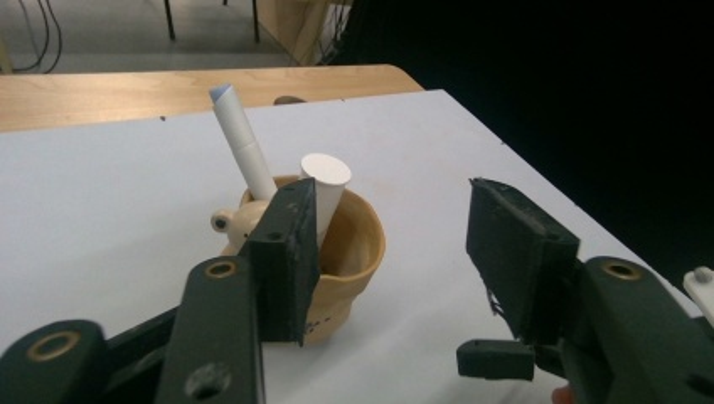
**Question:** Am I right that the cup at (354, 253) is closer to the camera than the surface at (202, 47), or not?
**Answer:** yes

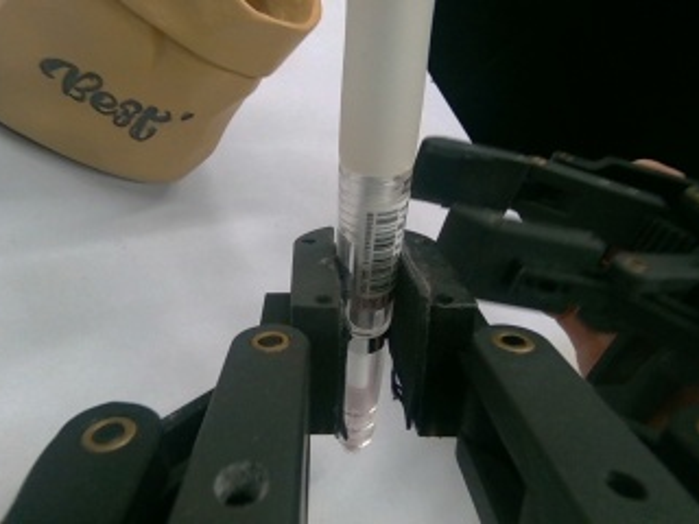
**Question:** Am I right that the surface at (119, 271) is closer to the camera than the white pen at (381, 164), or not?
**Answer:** no

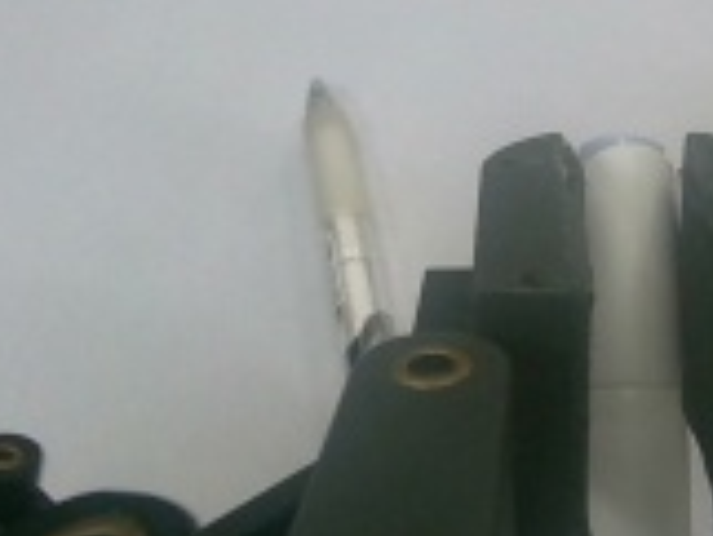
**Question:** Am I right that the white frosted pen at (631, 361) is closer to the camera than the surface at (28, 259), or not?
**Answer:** yes

